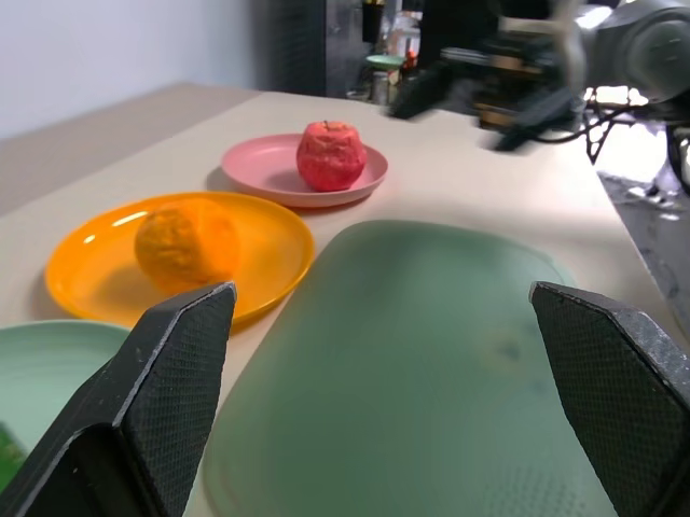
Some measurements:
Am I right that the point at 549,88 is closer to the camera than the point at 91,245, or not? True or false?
true
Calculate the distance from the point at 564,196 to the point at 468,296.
roughly 0.256 metres
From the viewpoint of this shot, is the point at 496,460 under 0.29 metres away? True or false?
true
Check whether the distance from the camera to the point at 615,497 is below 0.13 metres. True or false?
true
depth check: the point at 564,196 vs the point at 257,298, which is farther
the point at 564,196
